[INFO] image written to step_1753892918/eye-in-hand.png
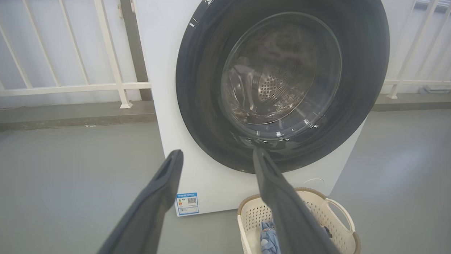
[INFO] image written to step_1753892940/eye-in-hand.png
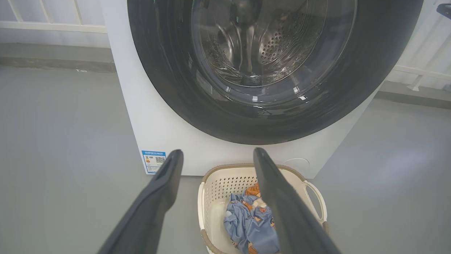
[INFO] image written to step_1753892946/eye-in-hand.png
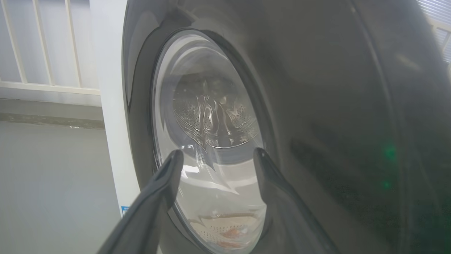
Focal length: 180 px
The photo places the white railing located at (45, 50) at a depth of 94 cm.
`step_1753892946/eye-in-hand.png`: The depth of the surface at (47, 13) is 86 cm.
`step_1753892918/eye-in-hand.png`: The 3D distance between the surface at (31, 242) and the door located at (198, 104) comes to 72 cm.
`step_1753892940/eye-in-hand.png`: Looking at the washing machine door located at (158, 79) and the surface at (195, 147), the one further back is the surface at (195, 147).
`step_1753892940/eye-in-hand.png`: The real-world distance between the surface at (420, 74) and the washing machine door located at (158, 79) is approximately 184 cm.
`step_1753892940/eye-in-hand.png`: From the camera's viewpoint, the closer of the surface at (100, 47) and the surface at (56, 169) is the surface at (56, 169).
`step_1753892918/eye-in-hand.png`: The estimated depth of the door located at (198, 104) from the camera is 38 cm.
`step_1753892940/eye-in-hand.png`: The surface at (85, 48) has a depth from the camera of 105 cm.
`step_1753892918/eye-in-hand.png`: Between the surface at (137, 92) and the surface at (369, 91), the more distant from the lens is the surface at (137, 92).
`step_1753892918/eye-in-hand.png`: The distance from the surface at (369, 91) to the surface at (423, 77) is 158 cm.
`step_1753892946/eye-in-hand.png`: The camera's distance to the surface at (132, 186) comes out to 51 cm.
